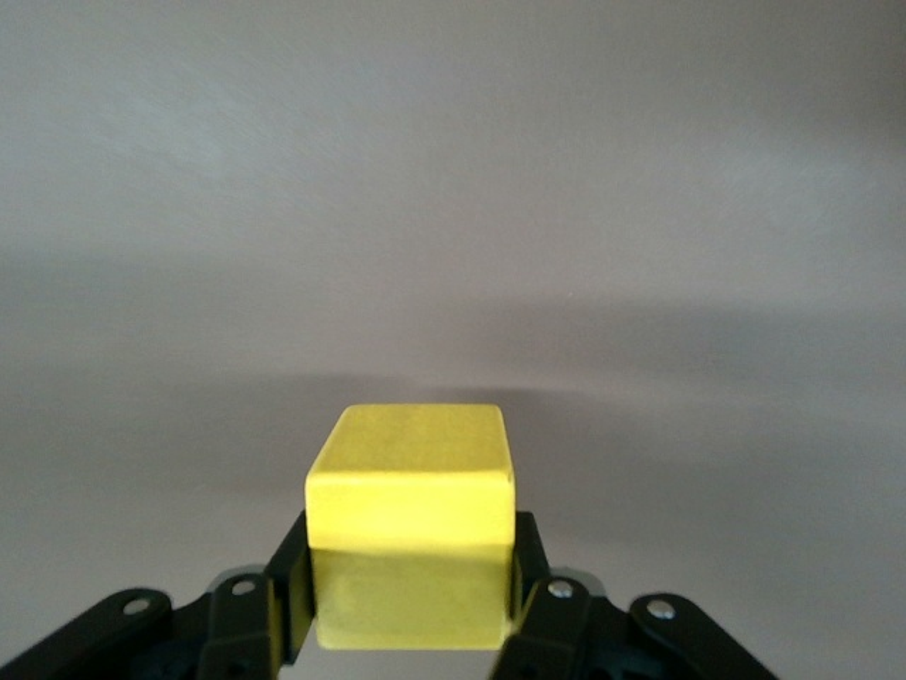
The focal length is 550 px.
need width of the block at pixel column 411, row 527 About 4.9 cm.
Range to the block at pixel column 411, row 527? About 13.0 cm from the camera.
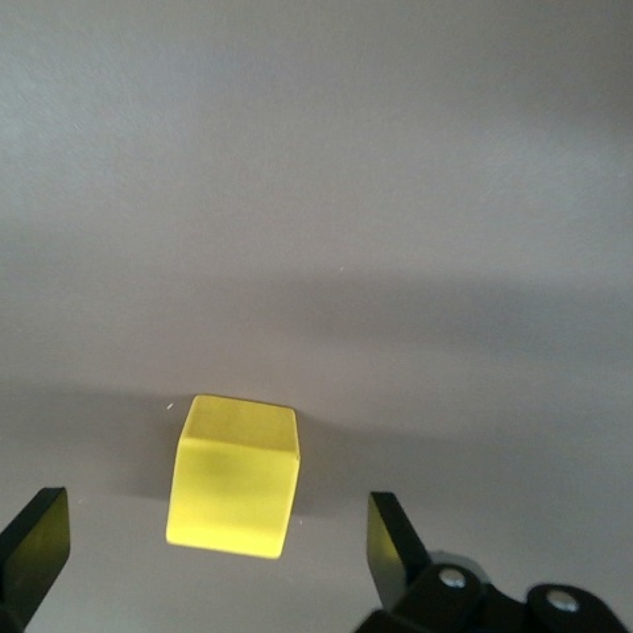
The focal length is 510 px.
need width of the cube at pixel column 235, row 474 About 5.1 cm.
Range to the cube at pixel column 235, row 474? About 20.6 cm from the camera.
